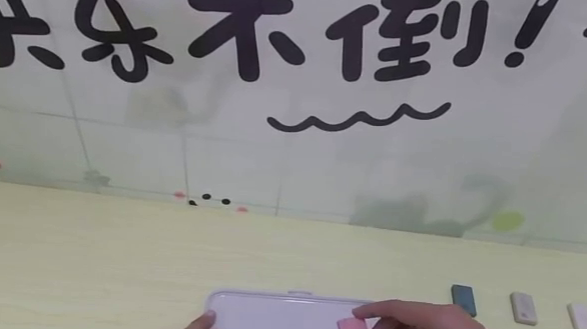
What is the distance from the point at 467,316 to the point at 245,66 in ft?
1.082

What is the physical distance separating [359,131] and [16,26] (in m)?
0.354

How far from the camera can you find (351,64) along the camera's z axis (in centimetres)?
46.2

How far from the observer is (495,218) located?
1.961 ft

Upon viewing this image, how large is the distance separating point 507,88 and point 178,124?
363mm

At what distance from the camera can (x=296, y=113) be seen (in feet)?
1.673

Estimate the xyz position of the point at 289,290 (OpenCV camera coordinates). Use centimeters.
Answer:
(-0.4, 15.8, 52.3)

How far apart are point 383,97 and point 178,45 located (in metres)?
0.210

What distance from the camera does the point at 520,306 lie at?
53.1 cm

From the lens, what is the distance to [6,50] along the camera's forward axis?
1.631 ft

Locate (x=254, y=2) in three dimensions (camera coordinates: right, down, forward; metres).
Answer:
(-0.034, -0.160, 0.432)

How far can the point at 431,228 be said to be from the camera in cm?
62.6

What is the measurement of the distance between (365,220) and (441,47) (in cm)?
28.1

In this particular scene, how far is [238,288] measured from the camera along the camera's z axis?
1.714 feet

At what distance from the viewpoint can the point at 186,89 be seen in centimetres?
50.8

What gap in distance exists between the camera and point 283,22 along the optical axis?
0.441 meters

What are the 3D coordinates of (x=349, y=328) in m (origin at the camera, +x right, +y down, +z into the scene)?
(0.050, 0.162, 0.400)
